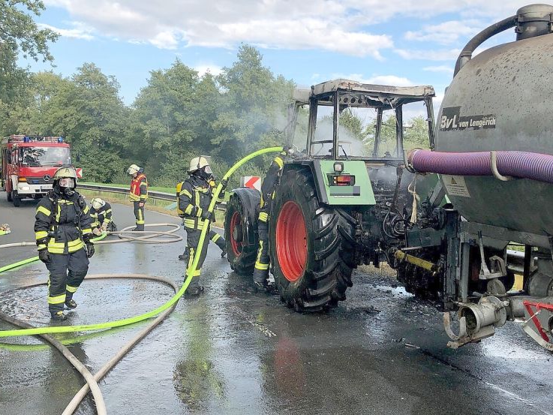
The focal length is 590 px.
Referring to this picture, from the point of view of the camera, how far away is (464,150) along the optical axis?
13.3ft

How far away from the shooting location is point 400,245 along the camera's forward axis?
6.16 m

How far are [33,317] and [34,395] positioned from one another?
2433 millimetres

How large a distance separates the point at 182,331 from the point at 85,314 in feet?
4.77

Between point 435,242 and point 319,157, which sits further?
point 319,157

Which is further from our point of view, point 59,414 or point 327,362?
point 327,362

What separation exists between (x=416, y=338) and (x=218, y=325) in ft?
6.81

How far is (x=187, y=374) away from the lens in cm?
492

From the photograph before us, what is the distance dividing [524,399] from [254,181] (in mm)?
9657

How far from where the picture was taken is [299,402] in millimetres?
4305

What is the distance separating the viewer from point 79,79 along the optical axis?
1813 inches

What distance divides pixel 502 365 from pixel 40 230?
16.5 feet

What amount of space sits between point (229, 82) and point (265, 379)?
3571 cm

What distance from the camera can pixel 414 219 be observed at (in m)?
5.32

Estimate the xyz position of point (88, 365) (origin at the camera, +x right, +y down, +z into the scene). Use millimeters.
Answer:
(-1626, 1375, 5187)

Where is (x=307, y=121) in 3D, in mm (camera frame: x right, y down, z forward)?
(379, -1059, 7229)

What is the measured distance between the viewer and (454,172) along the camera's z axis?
403cm

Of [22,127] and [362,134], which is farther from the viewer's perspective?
[22,127]

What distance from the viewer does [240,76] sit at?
38.5m

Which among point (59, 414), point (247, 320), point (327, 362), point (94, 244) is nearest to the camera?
point (59, 414)

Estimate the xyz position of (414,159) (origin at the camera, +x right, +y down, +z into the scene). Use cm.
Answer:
(108, -37, 456)

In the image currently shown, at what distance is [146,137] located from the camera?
135 ft

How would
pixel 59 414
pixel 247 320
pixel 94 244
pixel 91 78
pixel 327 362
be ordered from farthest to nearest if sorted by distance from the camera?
pixel 91 78, pixel 94 244, pixel 247 320, pixel 327 362, pixel 59 414
